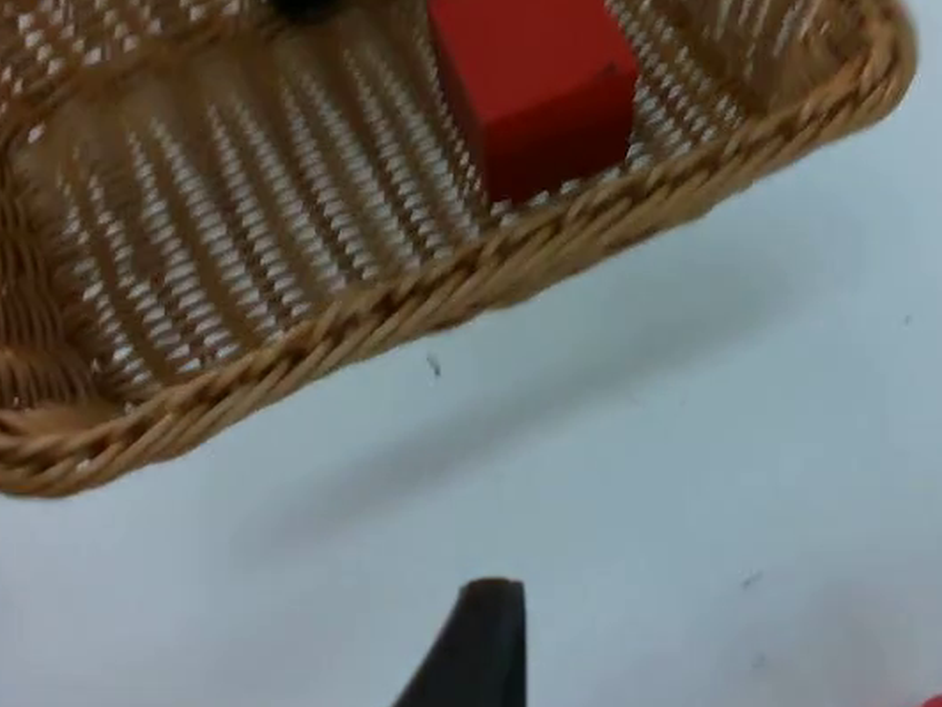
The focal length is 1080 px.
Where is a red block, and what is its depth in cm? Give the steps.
Location: (537, 68)
Endpoints: (451, 107), (624, 39)
Size in pixels = √((624 − 451)² + (107 − 39)²) = 186 px
Actual size ≈ 5.9 cm
Depth = focal length × actual size ÷ size in pixels = 1080 × 5.9 ÷ 186 = 34.3 cm
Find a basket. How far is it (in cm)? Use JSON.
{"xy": [231, 206], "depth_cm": 38.6}
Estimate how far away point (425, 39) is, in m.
0.40
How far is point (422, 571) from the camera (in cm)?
49.2
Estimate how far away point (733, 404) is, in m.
0.55
